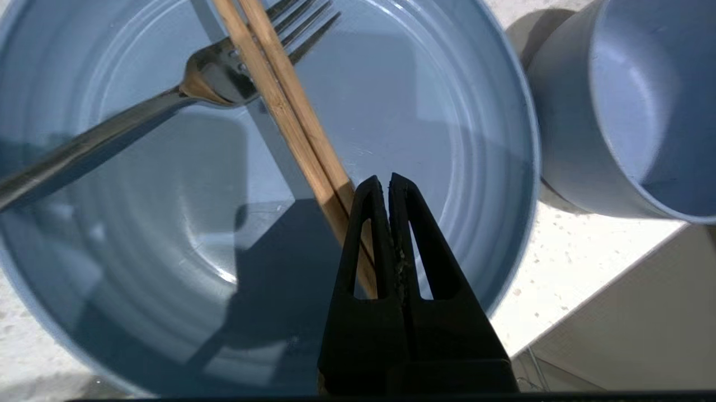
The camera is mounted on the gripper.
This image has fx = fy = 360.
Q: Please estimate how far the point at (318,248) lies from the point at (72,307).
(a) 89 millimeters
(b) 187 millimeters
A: (a)
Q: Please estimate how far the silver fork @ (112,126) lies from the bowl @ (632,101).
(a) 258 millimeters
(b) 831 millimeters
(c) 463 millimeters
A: (a)
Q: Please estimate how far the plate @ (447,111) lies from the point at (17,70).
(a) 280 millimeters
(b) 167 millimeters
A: (b)
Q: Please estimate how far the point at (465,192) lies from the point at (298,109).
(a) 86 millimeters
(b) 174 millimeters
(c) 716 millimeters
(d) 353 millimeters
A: (a)
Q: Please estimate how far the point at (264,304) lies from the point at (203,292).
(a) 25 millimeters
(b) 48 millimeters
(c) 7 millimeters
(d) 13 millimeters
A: (a)
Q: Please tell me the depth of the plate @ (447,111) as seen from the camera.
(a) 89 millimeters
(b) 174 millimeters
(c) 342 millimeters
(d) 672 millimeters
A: (b)
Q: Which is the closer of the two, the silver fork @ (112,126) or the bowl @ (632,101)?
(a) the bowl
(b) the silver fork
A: (b)
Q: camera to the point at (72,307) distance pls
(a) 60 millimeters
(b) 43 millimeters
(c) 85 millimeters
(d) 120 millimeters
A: (d)
